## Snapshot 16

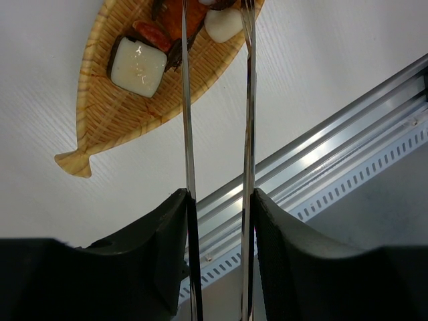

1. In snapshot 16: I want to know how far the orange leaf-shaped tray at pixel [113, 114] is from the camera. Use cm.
About 24 centimeters.
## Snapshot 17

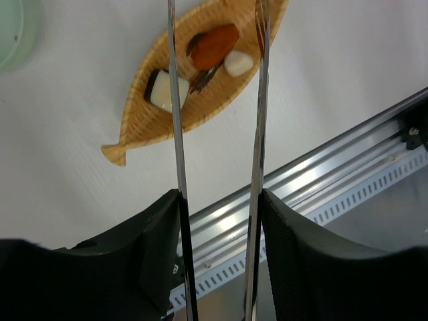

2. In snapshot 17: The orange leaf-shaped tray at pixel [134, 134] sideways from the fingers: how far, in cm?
10 centimeters left.
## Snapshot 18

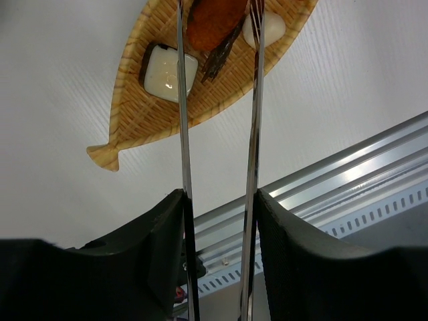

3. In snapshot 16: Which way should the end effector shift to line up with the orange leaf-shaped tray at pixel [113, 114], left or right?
Left.
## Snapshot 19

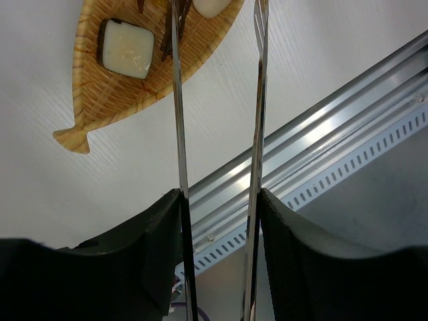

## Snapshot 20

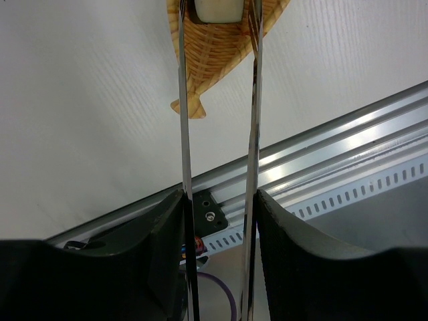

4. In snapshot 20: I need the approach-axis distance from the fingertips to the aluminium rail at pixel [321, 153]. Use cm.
About 14 centimeters.
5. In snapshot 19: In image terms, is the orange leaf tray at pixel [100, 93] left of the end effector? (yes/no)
Yes.
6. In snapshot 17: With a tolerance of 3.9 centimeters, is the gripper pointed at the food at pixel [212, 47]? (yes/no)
Yes.
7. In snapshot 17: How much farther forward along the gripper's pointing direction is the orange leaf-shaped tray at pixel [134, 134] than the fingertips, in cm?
About 13 centimeters.
